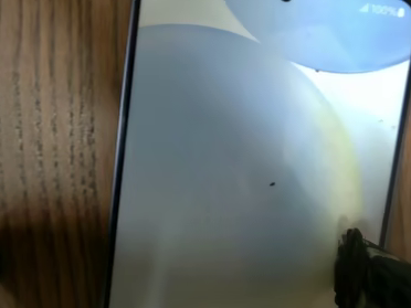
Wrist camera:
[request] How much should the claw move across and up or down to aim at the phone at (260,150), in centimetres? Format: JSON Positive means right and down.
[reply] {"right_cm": 3, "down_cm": -2}
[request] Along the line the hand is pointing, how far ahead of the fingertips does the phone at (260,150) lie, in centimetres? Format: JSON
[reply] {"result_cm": 2}
